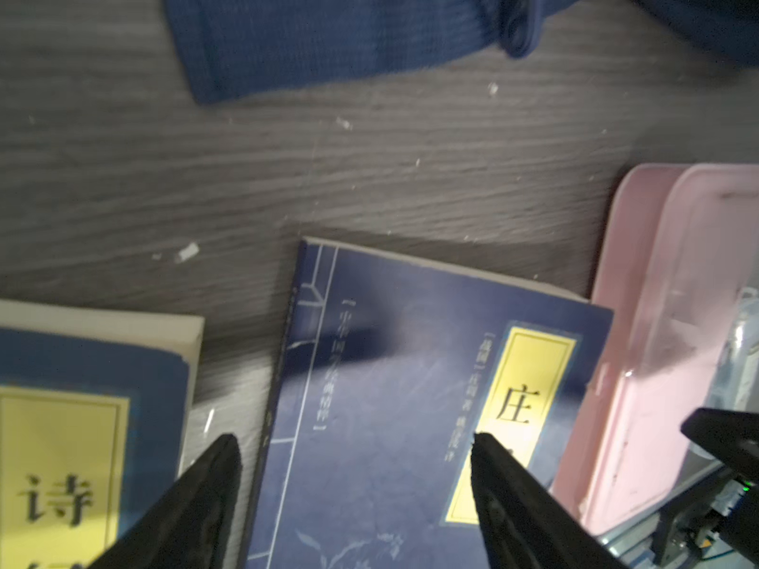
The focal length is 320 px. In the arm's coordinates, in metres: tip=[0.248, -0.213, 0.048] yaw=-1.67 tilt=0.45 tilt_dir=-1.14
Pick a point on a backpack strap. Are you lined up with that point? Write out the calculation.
Backpack strap: at (329, 44)
Spot straight below the gripper: (327, 417)
Gap right in the image: about 0.004 m
Gap up in the image: about 0.110 m
Image right, in the arm's axes = (cos(yaw), sin(yaw)) = (cos(-1.67), sin(-1.67)) = (-0.099, -0.995)
Image up, in the arm's axes = (-sin(yaw), cos(yaw)) = (0.995, -0.099)
Move = gap right * image right + gap up * image up = 0.004 * (-0.099, -0.995) + 0.110 * (0.995, -0.099) = (0.109, -0.015) m
Target = tip + move = (0.248, -0.213) + (0.109, -0.015) = (0.357, -0.228) m
Distance to move = sqrt(0.109^2 + (-0.015)^2) = 0.110 m
Lined up (within 0.02 m)? 0.110 >= 0.02, so no
